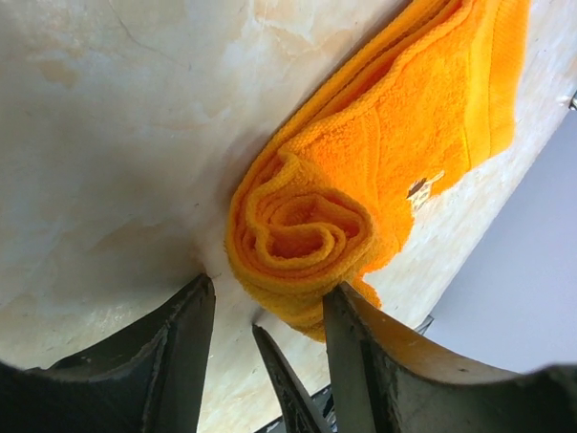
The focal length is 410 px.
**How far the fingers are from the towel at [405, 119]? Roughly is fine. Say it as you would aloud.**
nine centimetres

